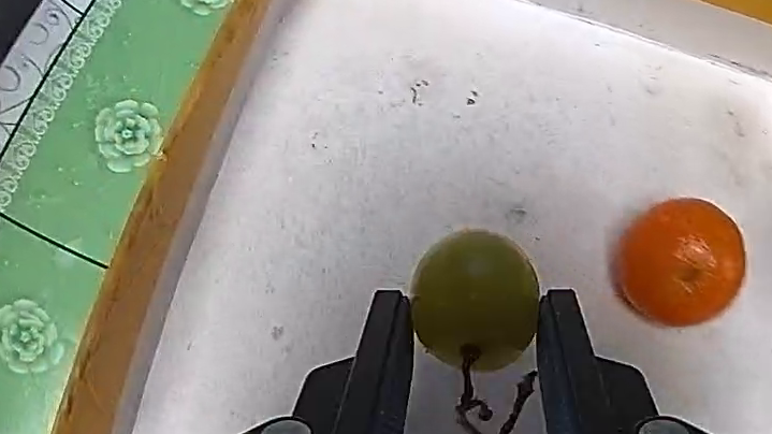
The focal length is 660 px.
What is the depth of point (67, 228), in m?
0.160
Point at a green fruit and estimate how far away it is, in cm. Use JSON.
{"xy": [471, 290], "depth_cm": 12.0}
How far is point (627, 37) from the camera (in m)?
0.231
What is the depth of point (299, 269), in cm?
17.3
